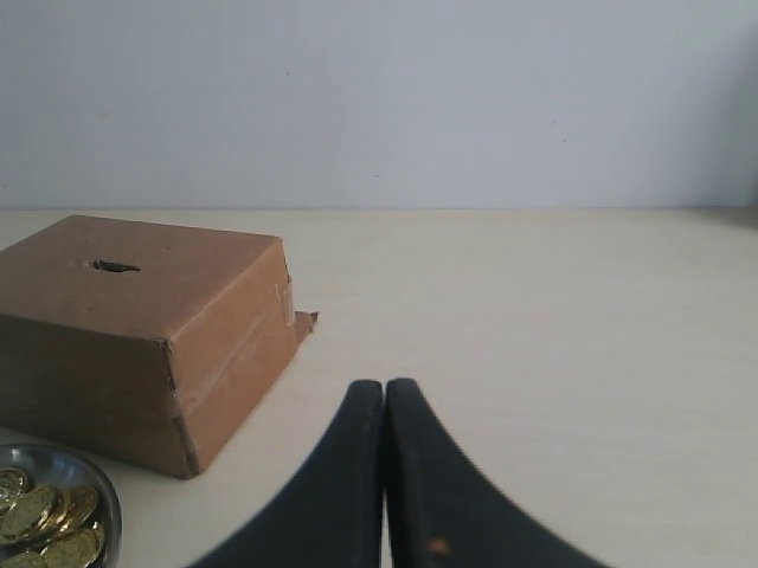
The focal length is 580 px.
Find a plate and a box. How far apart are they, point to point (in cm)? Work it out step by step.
Plate: pixel (101, 486), depth ≈ 35.8 cm
Box: pixel (143, 331), depth ≈ 33.0 cm
Gap in the image plane ≈ 10.4 cm
Depth gap = 35.8 − 33.0 = 2.8 cm
Distance = √(gap in the image plane² + depth gap²) = √(10.4² + 2.8²) = 10.8 cm
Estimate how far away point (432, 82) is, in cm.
65.3
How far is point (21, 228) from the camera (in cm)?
76.4
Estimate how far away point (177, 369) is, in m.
0.336
